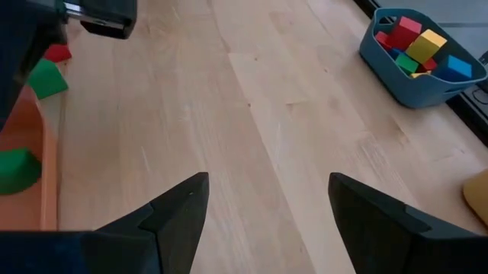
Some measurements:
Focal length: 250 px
### If you flipped this picture across its horizontal axis, on which side of the green half-round block at x=20, y=167 would the yellow cube at x=429, y=42 be: left or right?
right

### A tool is carried from the yellow cube at x=429, y=42 straight over to the green half-round block at x=20, y=167. Does it head right or left in the picture?
left

